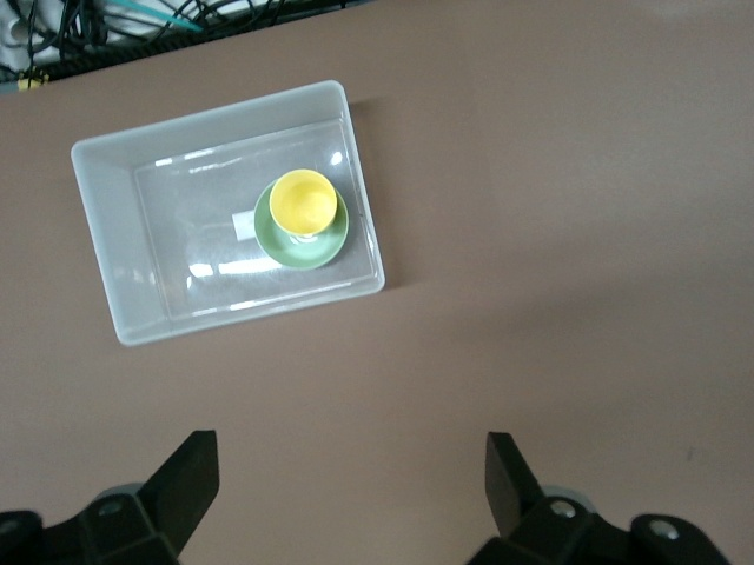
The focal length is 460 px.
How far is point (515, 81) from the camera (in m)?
0.591
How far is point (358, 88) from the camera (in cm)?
59.8
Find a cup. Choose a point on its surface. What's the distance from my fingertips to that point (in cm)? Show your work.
Where the fingertips would meet: at (352, 460), depth ≈ 16.4 cm
Cup: at (302, 197), depth ≈ 54.2 cm
Ahead = object depth − fingertip depth = 54.2 − 16.4 = 37.8 cm
Right of the fingertips ≈ -8.3 cm
Down from the fingertips ≈ -17.0 cm
Straight-line distance = √(ahead² + right² + down²) = √(37.8² + (-8.3)² + (-17.0)²) = 42.3 cm
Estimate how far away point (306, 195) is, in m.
0.544
